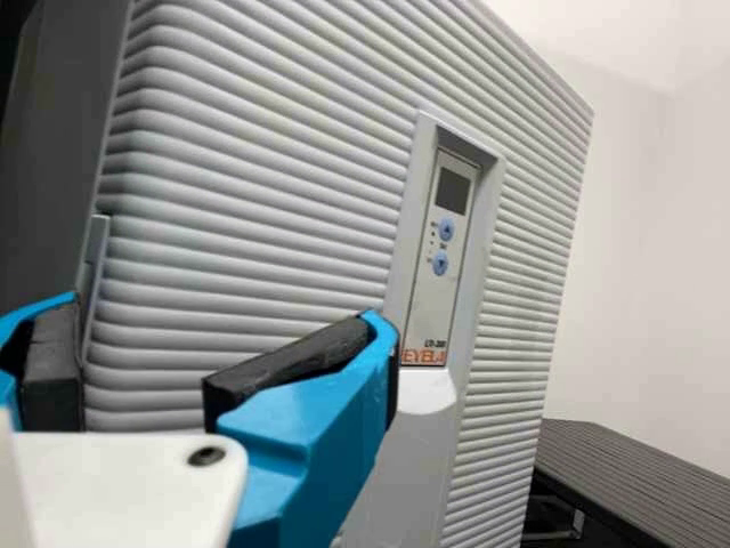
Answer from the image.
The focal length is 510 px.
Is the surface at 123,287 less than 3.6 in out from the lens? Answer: no
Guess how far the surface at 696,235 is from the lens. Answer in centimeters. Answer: about 83.9 cm
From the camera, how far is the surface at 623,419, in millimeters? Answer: about 836 mm
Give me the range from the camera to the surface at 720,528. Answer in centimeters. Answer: about 36.7 cm
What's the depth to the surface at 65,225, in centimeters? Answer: about 21.2 cm
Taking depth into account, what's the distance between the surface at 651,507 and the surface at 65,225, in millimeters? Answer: about 433 mm
